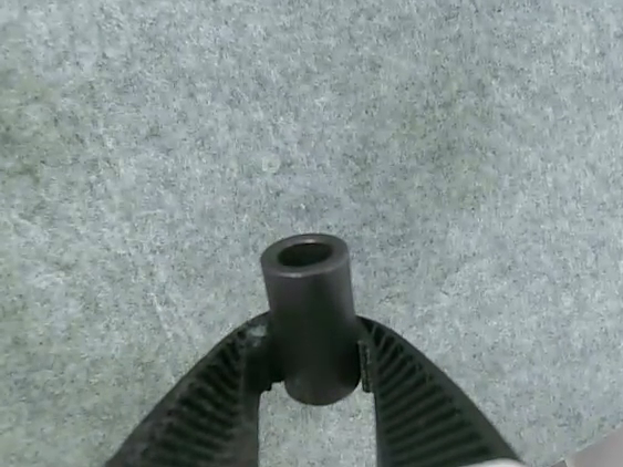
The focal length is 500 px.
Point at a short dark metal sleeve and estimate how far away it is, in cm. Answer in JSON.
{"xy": [313, 321], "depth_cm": 11.6}
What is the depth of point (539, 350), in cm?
30.6
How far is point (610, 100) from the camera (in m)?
0.311
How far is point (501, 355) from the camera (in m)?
0.300
